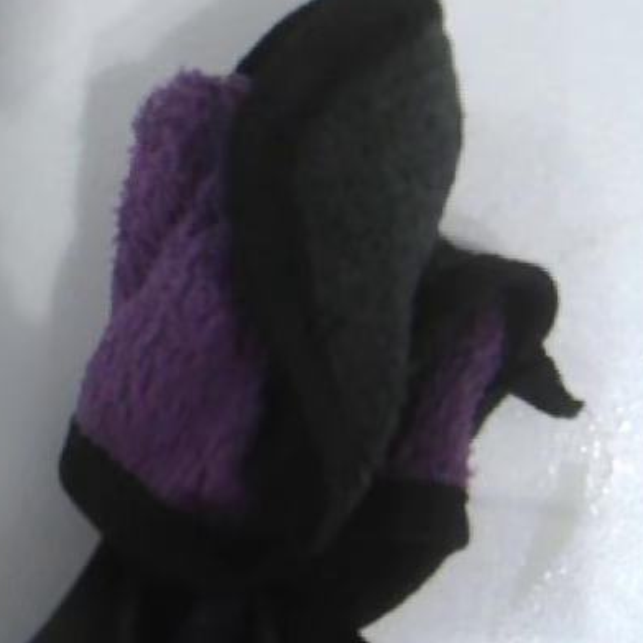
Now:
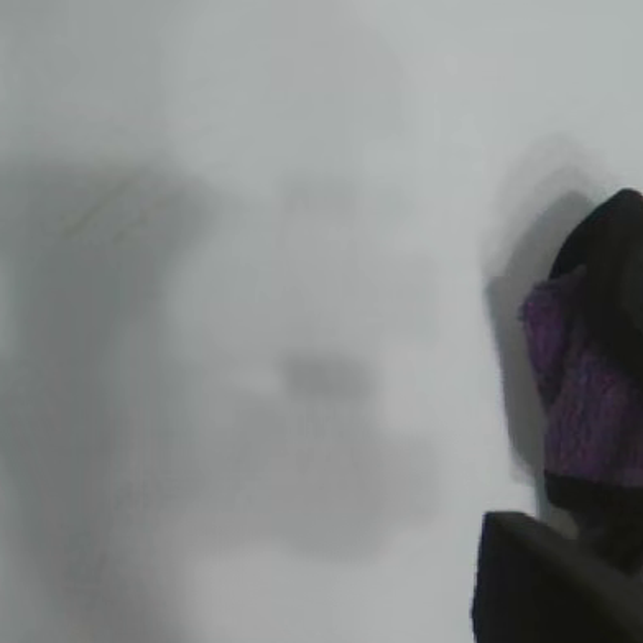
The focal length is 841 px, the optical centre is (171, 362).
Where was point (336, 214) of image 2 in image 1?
out of view
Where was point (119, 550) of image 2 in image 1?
out of view
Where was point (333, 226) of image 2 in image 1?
out of view
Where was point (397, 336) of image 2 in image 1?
out of view
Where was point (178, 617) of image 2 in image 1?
out of view
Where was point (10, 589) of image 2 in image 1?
out of view
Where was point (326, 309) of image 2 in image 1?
out of view
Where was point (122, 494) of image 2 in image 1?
out of view
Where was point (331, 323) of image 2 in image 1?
out of view
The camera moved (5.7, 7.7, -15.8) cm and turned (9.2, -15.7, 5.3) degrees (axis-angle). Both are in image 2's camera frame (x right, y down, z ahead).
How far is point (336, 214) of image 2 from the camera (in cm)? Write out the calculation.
Match in image 1: out of view, so can't triangulate
Depth ≈ 24.6 cm
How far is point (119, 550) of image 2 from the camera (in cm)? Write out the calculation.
Match in image 1: out of view, so can't triangulate
Depth ≈ 26.9 cm
